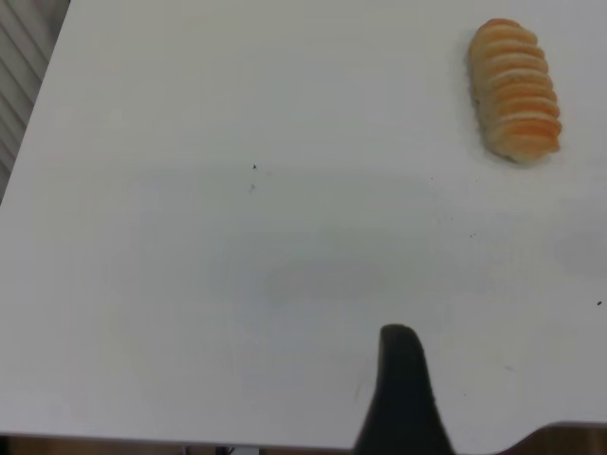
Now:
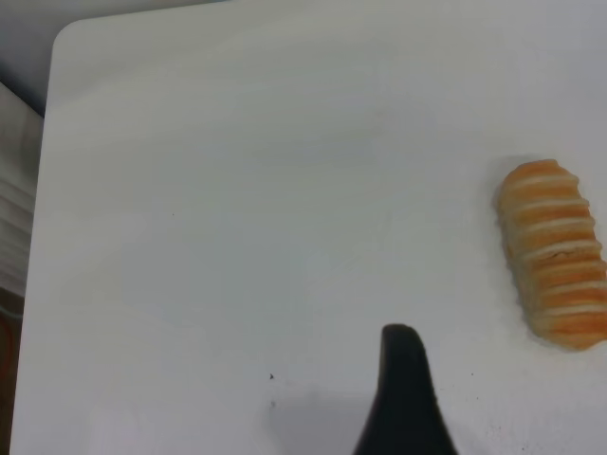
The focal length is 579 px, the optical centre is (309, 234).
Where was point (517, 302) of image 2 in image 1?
[477, 131]
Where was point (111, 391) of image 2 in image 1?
[105, 166]
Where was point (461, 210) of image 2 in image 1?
[435, 63]
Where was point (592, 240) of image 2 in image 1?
[545, 73]
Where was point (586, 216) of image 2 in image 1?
[541, 58]
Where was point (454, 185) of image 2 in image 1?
[431, 44]
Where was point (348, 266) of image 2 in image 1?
[332, 94]
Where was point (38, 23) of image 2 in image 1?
out of view
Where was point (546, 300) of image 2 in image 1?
[502, 111]
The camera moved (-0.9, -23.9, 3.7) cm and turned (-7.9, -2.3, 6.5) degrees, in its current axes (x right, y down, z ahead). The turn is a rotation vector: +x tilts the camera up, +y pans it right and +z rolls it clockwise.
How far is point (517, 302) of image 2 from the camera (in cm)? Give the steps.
Same point in image 1: (477, 131)
Lens distortion: small
With the camera's turn undone = (477, 131) rotated by (7.9, 2.3, -6.5) degrees = (491, 23)
Disparity in y = 23 - 302 = -279 px
Pixels from centre = 23 - 234 = -211 px
Depth = (focal length * move down - pixels from centre * move ahead) / disparity = (579 * (-23.9) - (-211) * 3.7) / (-279) = (-13838.1 - (-780.7)) / (-279) = -13057.4 / (-279) = 46.8 cm
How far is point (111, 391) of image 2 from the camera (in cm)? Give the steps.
Same point in image 1: (105, 166)
Lens distortion: small
With the camera's turn undone = (105, 166) rotated by (7.9, 2.3, -6.5) degrees = (115, 108)
Disparity in y = 108 - 391 = -283 px
Pixels from centre = 108 - 234 = -126 px
Depth = (focal length * move down - pixels from centre * move ahead) / disparity = (579 * (-23.9) - (-126) * 3.7) / (-283) = (-13838.1 - (-466.2)) / (-283) = -13371.9 / (-283) = 47.3 cm
